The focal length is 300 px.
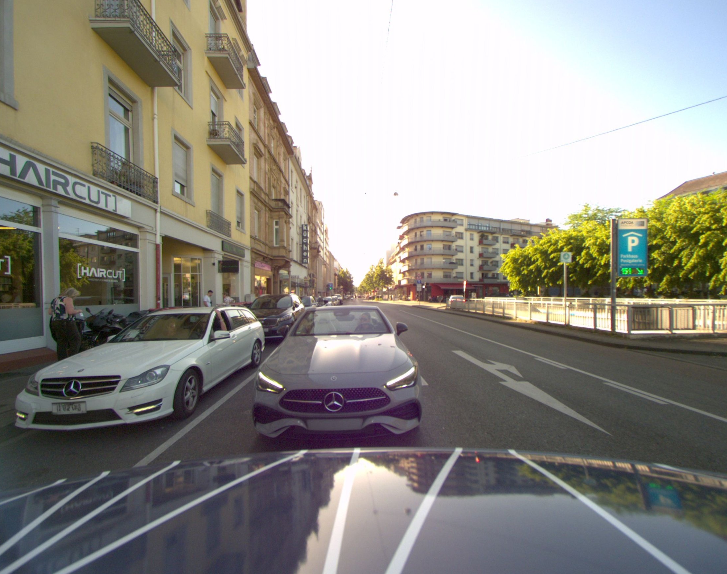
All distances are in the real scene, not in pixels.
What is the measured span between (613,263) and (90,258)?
18.6 meters

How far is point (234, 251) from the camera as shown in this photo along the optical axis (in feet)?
53.5

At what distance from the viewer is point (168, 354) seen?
4.16 m

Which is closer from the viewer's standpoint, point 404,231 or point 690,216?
point 690,216

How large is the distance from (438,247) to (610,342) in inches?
2103

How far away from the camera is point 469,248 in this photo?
214 feet

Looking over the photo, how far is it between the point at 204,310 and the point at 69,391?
10.3 meters

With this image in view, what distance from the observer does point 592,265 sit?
25582 millimetres

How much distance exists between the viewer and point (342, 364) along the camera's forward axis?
10.9 ft

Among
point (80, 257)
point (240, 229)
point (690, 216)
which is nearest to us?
point (80, 257)

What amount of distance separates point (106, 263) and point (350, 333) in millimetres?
10685

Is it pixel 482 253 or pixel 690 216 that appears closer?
pixel 690 216

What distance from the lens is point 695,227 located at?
715 inches

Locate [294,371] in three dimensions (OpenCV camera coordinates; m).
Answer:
(-0.75, 0.92, 3.22)

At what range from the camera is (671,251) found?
19.4 meters

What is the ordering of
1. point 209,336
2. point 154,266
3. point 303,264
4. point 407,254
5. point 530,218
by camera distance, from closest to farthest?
point 209,336
point 154,266
point 303,264
point 407,254
point 530,218

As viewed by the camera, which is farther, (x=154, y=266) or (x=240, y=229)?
(x=240, y=229)

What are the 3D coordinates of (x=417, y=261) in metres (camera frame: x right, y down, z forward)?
(11.21, -5.36, 63.82)

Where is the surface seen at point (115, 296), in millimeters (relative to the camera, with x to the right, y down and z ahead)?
(-8711, 328, 10358)

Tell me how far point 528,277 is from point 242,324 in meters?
32.5

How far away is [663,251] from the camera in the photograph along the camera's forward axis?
1962 centimetres

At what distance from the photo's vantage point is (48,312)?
588 centimetres

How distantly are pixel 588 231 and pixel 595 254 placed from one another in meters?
3.50
